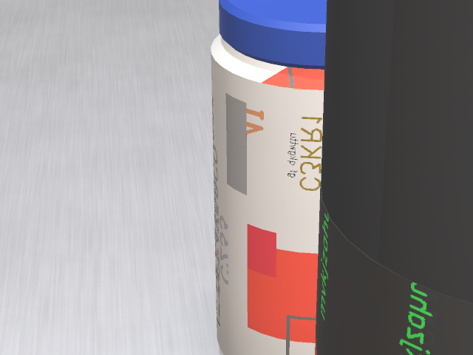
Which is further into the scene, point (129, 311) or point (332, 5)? Point (129, 311).
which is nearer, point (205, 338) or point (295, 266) Point (295, 266).
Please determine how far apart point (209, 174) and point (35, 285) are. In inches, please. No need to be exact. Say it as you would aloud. Five inches.
